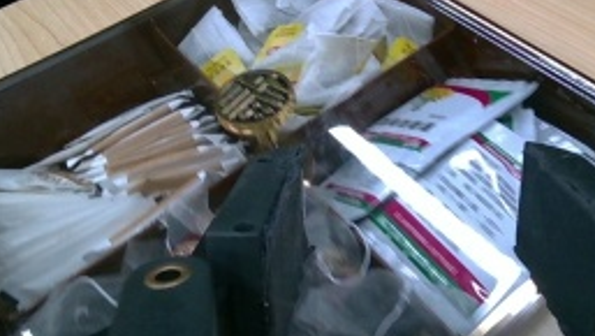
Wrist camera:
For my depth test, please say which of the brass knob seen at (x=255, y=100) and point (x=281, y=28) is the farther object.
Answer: Point (x=281, y=28) is deeper.
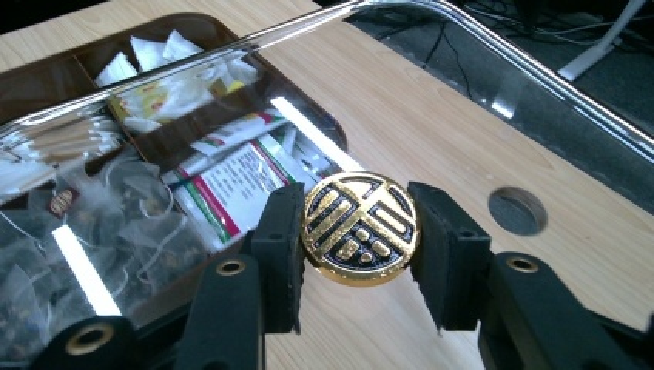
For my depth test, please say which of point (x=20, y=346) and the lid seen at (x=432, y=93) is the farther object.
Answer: The lid seen at (x=432, y=93) is deeper.
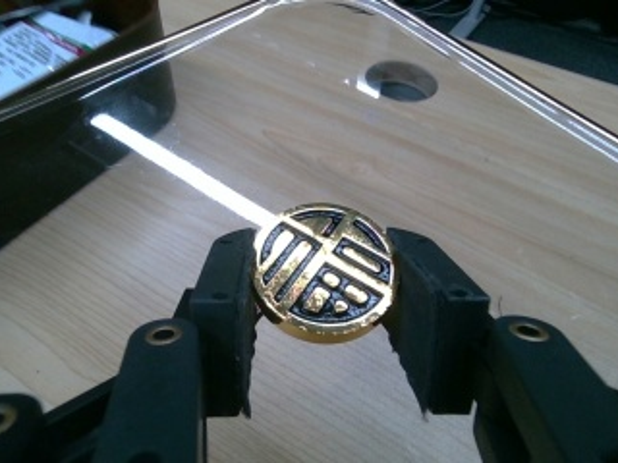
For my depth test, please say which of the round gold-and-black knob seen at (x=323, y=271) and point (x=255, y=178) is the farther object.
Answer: Point (x=255, y=178) is deeper.
